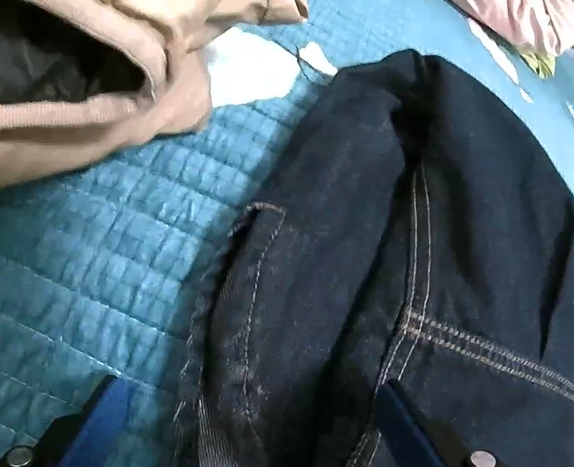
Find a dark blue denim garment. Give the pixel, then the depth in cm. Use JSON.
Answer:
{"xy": [461, 274], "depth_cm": 13.9}

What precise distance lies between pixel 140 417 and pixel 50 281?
5.2cm

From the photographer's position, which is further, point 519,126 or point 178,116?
point 519,126

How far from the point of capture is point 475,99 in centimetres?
17.4

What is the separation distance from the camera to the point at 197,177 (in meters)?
0.132

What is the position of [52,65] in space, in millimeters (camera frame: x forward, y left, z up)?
(65, 51, 41)

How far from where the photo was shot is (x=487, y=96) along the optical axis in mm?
181

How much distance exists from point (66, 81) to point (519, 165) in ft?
0.665

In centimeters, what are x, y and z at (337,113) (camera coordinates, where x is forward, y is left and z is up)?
(15.2, -2.2, 5.2)

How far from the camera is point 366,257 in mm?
139

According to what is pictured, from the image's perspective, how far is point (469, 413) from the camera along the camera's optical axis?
12.0 centimetres

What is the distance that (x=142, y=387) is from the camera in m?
0.100

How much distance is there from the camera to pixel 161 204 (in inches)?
4.84

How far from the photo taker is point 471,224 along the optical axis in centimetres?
14.7

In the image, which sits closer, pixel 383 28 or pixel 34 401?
pixel 34 401

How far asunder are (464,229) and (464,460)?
10.2 centimetres

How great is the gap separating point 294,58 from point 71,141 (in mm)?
135

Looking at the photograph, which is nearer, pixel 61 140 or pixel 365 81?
pixel 61 140

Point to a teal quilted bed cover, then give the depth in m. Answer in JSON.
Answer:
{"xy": [61, 285], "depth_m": 0.098}
